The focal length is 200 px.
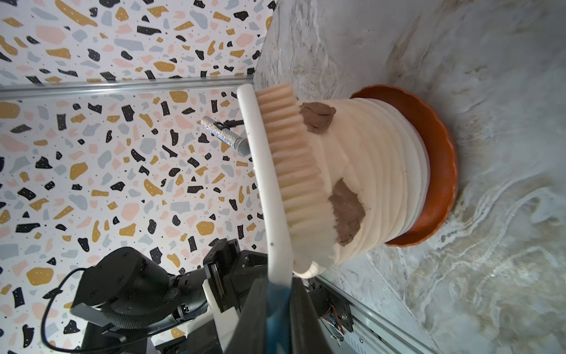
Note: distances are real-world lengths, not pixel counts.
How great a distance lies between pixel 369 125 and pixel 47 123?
98.7 centimetres

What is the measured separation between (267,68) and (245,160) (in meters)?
0.348

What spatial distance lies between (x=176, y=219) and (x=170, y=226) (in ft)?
0.094

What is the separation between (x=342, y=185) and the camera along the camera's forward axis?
0.530ft

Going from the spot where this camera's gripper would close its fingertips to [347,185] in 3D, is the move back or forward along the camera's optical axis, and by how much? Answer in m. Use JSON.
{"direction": "forward", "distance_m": 0.068}

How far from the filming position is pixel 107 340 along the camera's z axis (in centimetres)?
22.9

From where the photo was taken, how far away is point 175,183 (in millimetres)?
761

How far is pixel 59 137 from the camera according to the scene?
0.665m

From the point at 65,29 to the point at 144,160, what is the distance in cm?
37.8

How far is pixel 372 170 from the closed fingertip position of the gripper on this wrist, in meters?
0.125

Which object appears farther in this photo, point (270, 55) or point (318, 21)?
point (270, 55)

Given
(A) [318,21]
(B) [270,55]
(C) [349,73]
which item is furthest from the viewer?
(B) [270,55]

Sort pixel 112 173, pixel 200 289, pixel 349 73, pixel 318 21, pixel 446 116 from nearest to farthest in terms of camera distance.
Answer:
pixel 446 116, pixel 200 289, pixel 349 73, pixel 318 21, pixel 112 173

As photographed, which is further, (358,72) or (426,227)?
(358,72)

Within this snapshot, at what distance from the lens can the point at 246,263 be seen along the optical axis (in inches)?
10.20

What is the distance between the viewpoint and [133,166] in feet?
2.375

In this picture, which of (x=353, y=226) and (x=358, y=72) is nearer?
(x=353, y=226)

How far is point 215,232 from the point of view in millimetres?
789

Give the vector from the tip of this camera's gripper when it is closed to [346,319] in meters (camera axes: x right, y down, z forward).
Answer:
(0.157, 0.263, 0.368)

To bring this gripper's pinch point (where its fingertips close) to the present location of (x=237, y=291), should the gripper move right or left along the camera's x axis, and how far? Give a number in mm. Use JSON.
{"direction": "left", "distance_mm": 51}

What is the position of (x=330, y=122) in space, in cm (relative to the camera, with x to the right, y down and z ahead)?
(4.4, -4.2, 16.8)

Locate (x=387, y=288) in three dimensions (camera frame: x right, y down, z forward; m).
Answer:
(0.187, 0.180, 0.340)

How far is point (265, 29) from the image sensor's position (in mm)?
647

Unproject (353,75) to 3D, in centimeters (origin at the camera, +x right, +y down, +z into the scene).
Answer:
(12.3, -15.3, 32.5)

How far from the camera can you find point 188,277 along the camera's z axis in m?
0.256

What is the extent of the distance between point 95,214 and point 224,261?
70.5 centimetres

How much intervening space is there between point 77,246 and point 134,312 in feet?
2.207
